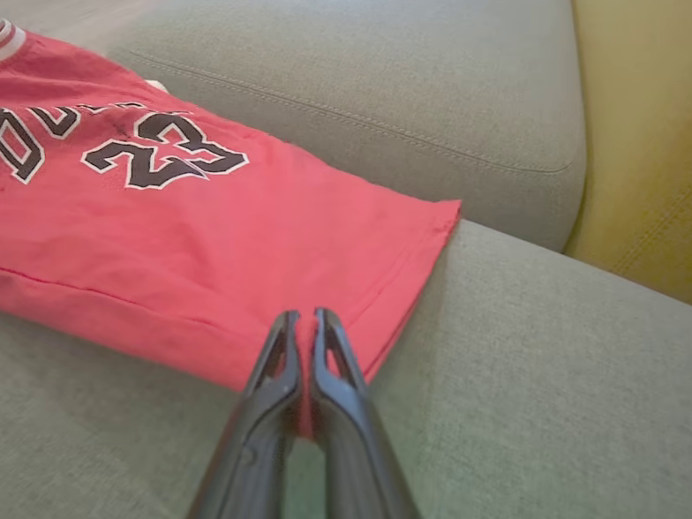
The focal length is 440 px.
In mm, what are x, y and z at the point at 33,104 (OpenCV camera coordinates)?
(-201, -101, 265)

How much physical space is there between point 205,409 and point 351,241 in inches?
4.42

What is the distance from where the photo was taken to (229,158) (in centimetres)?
27.0

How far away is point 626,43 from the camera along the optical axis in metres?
0.577

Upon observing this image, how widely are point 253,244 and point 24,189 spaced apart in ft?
0.411

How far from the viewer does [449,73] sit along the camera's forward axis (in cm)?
49.1

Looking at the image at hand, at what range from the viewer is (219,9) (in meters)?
0.533

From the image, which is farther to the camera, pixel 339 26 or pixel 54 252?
pixel 339 26

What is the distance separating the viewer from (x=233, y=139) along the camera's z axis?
29.2 centimetres

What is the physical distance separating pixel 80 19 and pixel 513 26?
1.333 meters

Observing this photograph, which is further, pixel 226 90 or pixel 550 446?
pixel 226 90

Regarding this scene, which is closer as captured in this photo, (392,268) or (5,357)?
(5,357)

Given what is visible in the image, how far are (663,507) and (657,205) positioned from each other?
0.291 metres

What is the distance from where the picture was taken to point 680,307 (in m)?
0.279

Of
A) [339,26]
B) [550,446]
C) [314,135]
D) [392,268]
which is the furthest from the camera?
[339,26]

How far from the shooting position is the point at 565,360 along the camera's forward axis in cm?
21.7

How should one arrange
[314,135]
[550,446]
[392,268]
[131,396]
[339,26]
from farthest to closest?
[339,26], [314,135], [392,268], [550,446], [131,396]

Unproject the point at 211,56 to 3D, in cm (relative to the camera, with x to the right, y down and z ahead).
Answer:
(-14.5, -21.8, 46.9)

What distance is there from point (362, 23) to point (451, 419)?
19.97 inches

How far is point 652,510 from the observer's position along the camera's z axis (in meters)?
0.169

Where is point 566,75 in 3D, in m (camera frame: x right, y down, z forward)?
(0.273, -0.229, 0.584)

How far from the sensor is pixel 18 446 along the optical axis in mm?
137

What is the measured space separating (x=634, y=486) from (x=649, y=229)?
0.932 feet
